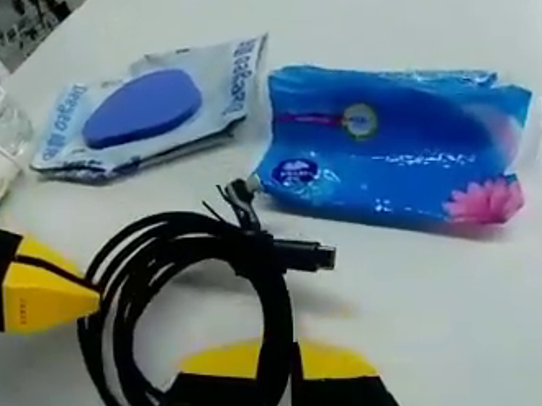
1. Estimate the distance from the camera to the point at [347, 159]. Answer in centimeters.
That's 16.8 centimetres.
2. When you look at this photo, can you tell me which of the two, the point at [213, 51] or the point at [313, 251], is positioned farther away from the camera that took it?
The point at [213, 51] is further.
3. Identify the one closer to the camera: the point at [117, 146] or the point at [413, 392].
Closer: the point at [413, 392]
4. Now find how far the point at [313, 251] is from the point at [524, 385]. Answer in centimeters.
~10.5 centimetres
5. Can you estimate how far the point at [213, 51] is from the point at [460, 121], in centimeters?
The distance is about 20.2 centimetres.
